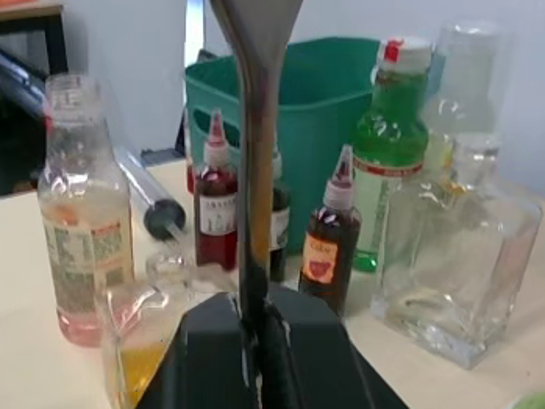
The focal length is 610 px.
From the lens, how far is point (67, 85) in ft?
1.294

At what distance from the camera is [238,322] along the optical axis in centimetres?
7.8

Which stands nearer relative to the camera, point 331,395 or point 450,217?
point 331,395

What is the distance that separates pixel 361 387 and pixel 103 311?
325 mm

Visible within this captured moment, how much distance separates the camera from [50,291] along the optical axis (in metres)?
0.503

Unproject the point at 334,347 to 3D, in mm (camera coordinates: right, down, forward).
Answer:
(7, 17, 75)

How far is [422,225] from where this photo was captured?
0.466 meters

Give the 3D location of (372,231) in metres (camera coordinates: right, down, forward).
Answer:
(0.085, 0.024, 0.549)

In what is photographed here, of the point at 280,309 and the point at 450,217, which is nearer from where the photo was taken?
the point at 280,309

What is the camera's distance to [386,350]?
0.477 meters

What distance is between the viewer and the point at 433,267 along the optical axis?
1.548 ft

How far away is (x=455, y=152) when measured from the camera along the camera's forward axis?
44.1 cm

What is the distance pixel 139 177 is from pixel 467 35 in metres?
0.335

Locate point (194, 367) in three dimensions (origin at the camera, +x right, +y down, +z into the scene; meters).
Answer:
(-0.009, 0.018, 0.068)

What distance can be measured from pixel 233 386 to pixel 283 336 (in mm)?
12

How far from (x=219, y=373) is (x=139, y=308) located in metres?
0.320

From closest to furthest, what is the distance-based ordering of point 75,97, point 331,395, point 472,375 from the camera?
point 331,395 < point 75,97 < point 472,375

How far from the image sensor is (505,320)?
1.578 feet

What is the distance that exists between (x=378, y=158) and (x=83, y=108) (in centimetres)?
24.5

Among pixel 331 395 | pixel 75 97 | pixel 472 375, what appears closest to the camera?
pixel 331 395

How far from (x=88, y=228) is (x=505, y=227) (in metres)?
0.282

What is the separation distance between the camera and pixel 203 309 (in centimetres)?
8.1

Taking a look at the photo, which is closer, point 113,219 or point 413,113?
point 113,219
